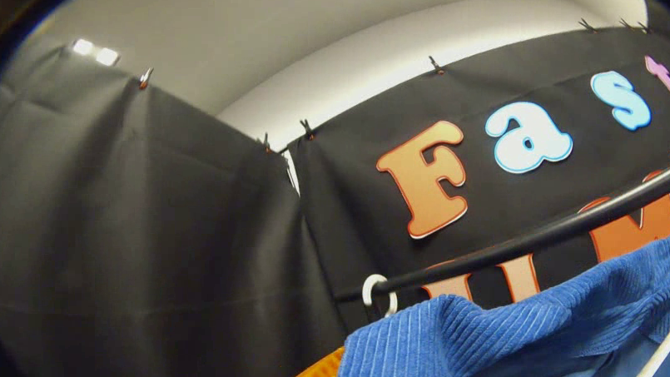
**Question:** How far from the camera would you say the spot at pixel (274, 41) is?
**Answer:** 156.8 cm

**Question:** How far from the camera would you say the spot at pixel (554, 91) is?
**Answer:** 52.3 cm

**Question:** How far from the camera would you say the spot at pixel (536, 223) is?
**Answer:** 48.6 cm

